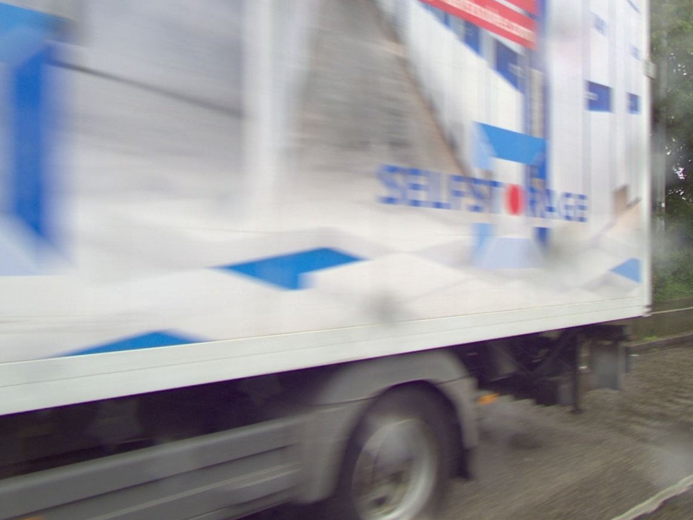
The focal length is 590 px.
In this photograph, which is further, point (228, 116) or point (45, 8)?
point (228, 116)

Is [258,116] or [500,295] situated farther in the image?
[500,295]

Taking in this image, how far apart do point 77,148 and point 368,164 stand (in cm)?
127

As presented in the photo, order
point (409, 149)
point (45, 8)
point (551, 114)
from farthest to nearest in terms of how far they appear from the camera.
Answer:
point (551, 114), point (409, 149), point (45, 8)

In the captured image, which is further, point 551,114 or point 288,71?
point 551,114

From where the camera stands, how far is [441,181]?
3.06 m

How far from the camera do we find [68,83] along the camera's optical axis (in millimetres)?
1916

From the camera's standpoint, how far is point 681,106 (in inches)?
694

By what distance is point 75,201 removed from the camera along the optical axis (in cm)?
194

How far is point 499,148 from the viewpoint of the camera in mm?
3352

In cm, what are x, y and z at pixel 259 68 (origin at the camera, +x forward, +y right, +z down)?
(234, -34, -73)

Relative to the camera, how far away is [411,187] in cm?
292

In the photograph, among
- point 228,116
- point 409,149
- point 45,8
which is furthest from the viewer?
point 409,149

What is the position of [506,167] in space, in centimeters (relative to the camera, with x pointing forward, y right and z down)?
(339, 93, -52)

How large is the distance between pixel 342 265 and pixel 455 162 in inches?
36.7

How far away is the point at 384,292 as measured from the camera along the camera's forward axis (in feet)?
9.14

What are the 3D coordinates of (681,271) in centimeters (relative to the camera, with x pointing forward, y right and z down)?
(1972, 1149, 39)

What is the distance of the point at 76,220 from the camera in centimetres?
194

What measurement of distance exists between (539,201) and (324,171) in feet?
5.43

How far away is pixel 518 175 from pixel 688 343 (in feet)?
28.2

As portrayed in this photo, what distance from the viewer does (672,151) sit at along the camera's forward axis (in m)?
22.9

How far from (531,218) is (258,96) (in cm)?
195

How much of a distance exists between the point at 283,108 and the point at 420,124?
2.70 feet
